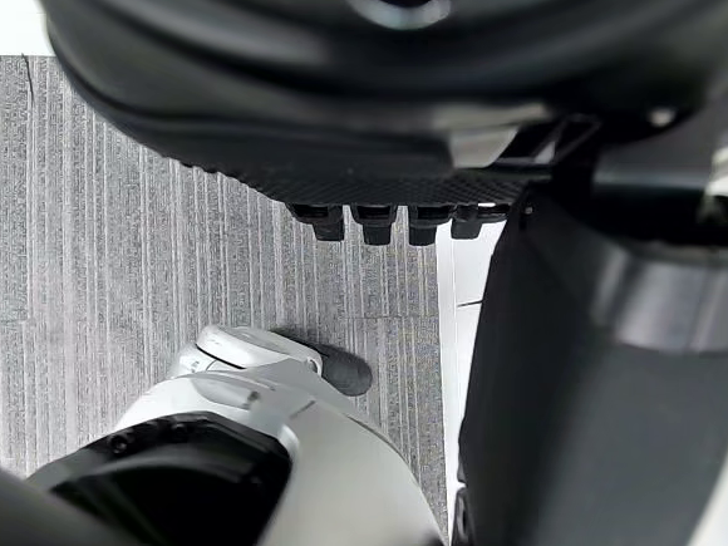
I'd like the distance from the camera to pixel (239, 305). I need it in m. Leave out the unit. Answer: 0.620
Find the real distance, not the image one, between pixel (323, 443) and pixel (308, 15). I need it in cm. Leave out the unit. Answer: 9.6
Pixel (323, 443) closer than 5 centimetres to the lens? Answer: No
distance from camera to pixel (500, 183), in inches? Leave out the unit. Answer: 2.5
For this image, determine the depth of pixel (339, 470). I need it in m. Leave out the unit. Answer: 0.093
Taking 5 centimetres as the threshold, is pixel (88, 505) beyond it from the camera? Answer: Yes
